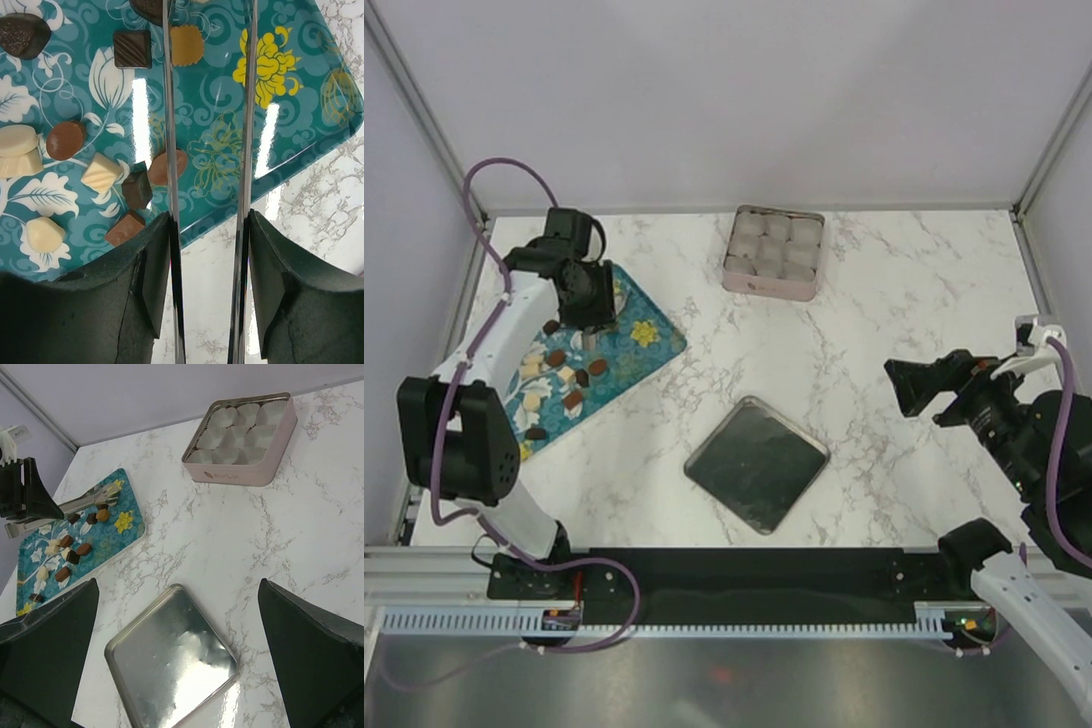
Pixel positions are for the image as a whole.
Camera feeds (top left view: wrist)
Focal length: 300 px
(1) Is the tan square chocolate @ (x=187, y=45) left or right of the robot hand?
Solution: Left
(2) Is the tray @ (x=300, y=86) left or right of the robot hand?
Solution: Right
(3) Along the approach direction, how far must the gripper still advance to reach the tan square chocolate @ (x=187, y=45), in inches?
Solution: 5.0 in
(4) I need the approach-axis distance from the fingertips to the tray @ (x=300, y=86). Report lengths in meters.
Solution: 0.135 m
